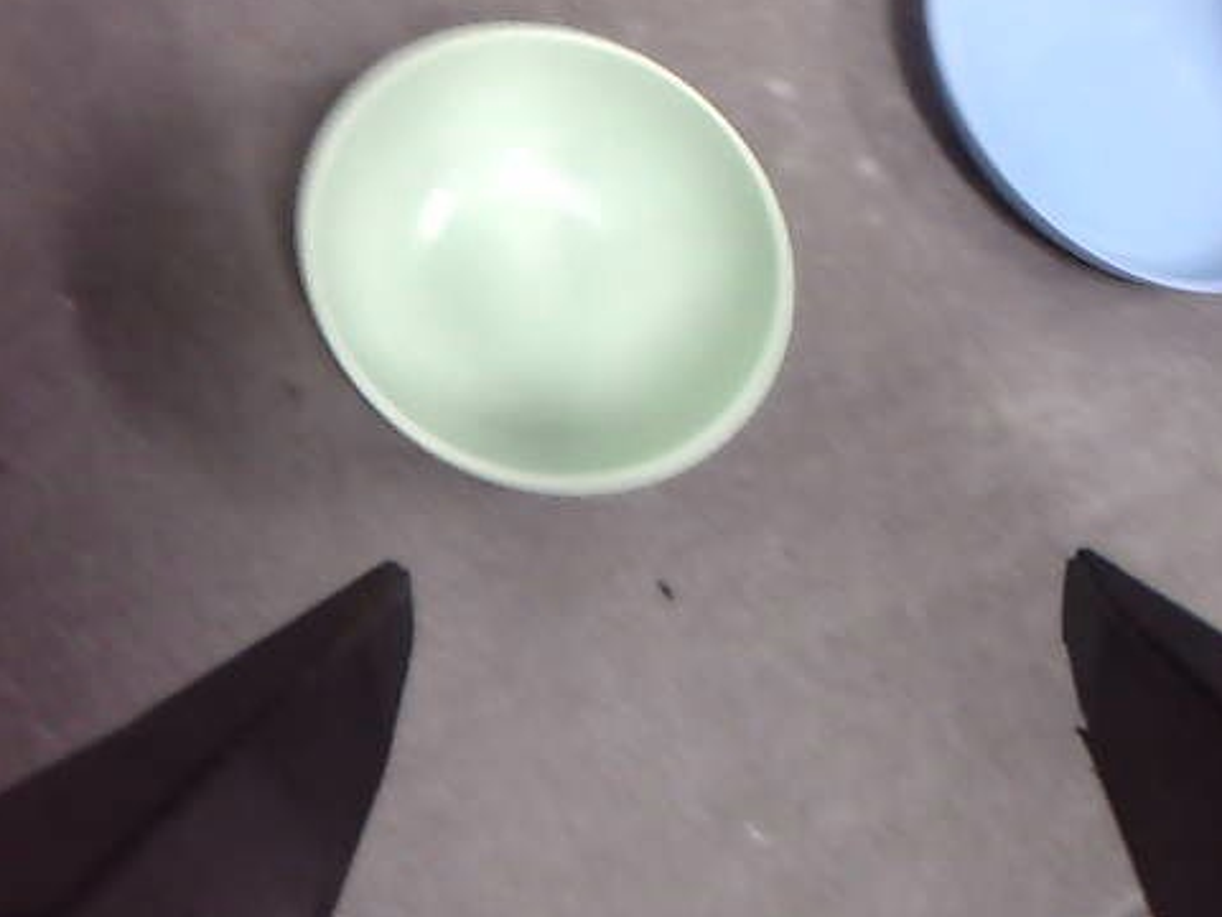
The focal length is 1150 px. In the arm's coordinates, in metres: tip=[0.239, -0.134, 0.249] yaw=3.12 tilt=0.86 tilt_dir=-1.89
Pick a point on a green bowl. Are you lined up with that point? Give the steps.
Green bowl: at (546, 245)
Going straight down, the gripper lands at: (480, 766)
Error right in the picture ~ 0.004 m
Error up in the picture ~ 0.153 m
Picture right, in the arm's axes = (cos(yaw), sin(yaw)) = (cos(3.12), sin(3.12)) = (-1.000, 0.022)
Picture up, in the arm's axes = (-sin(yaw), cos(yaw)) = (-0.022, -1.000)
Move = error right * picture right + error up * picture up = 0.004 * (-1.000, 0.022) + 0.153 * (-0.022, -1.000) = (-0.007, -0.153) m
New position = tip + move = (0.239, -0.134) + (-0.007, -0.153) = (0.232, -0.287) m
Length of the move = sqrt((-0.007)**2 + (-0.153)**2) = 0.153 m
Lined up (within 0.02 m)? 0.153 >= 0.02, so no
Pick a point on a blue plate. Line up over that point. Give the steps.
Blue plate: at (1139, 82)
Going straight down, the gripper lands at: (480, 766)
Error right in the picture ~ 0.251 m
Error up in the picture ~ 0.278 m
Picture right, in the arm's axes = (cos(yaw), sin(yaw)) = (cos(3.12), sin(3.12)) = (-1.000, 0.022)
Picture up, in the arm's axes = (-sin(yaw), cos(yaw)) = (-0.022, -1.000)
Move = error right * picture right + error up * picture up = 0.251 * (-1.000, 0.022) + 0.278 * (-0.022, -1.000) = (-0.257, -0.272) m
New position = tip + move = (0.239, -0.134) + (-0.257, -0.272) = (-0.018, -0.406) m
Length of the move = sqrt((-0.257)**2 + (-0.272)**2) = 0.374 m
Already lined up (within 0.02 m)? 0.374 >= 0.02, so no
